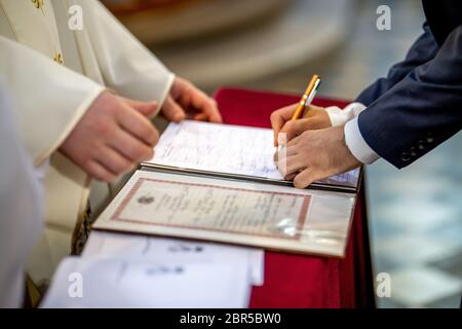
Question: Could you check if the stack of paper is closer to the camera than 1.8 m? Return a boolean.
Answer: true

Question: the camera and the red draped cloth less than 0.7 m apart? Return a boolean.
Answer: false

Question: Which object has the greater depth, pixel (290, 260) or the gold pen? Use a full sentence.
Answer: Between pixel (290, 260) and the gold pen, the greater distance from the camera belongs to the gold pen.

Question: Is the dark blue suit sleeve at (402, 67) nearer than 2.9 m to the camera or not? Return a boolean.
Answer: true

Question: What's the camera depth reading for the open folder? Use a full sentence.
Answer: The open folder sits 1.39 m from the camera.

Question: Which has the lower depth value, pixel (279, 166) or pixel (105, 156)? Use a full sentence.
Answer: Looking at pixel (279, 166) and pixel (105, 156), what sits nearer the lens is pixel (105, 156).

